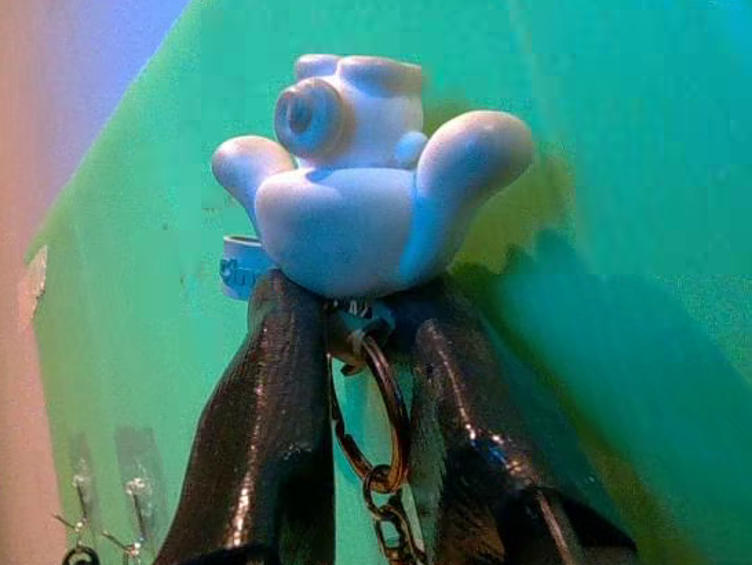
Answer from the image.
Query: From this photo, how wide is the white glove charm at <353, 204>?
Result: 36 millimetres or so.
